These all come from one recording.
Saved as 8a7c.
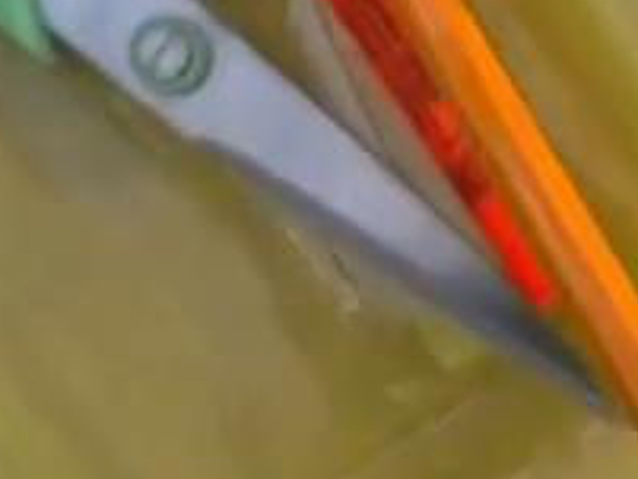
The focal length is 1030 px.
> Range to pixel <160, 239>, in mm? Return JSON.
{"estimate_mm": 167}
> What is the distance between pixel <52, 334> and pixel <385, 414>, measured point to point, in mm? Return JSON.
{"estimate_mm": 53}
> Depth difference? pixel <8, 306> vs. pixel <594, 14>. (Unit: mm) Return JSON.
{"estimate_mm": 30}
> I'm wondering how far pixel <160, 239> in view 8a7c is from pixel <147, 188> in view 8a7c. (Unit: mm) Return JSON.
{"estimate_mm": 8}
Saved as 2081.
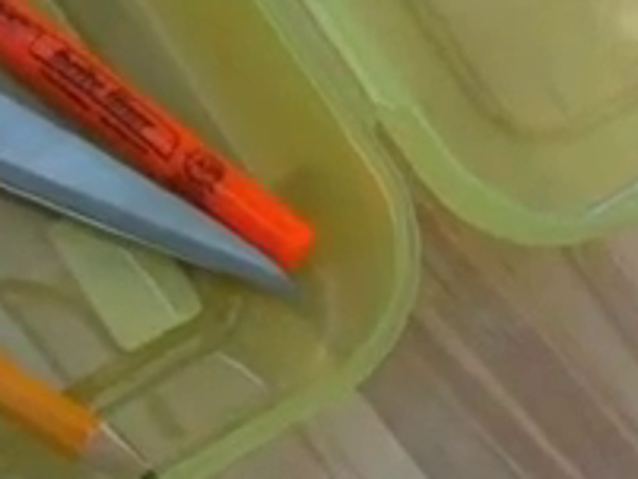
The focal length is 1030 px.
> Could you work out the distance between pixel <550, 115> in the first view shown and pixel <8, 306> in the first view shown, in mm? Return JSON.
{"estimate_mm": 88}
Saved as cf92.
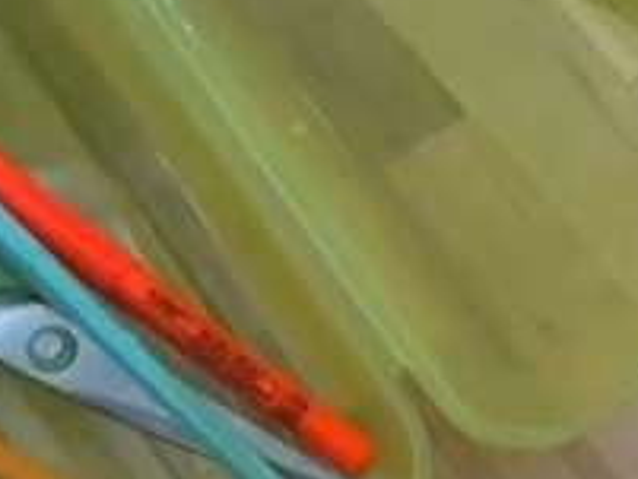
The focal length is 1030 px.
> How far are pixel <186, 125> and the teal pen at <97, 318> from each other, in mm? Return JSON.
{"estimate_mm": 64}
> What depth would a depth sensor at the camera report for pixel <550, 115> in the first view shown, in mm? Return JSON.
{"estimate_mm": 147}
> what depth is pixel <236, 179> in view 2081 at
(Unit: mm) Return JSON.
{"estimate_mm": 188}
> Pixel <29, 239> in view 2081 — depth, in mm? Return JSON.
{"estimate_mm": 192}
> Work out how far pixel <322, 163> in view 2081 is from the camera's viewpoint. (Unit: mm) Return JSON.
{"estimate_mm": 195}
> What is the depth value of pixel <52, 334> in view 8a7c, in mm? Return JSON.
{"estimate_mm": 172}
